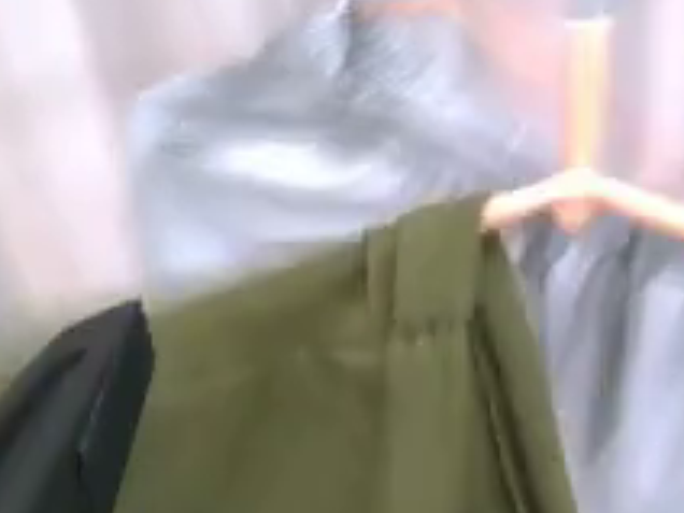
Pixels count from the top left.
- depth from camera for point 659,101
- 144.7 cm
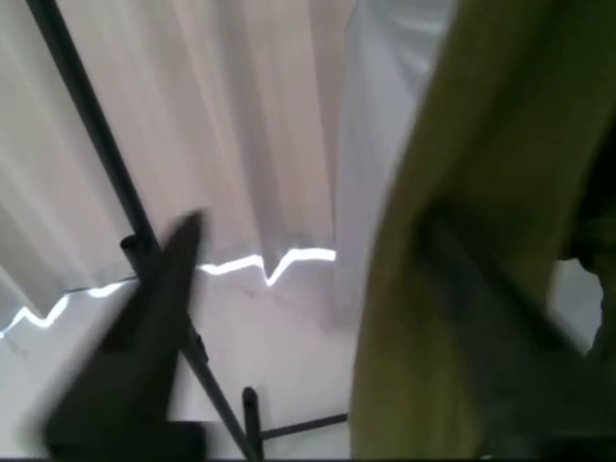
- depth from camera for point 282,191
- 125.2 cm
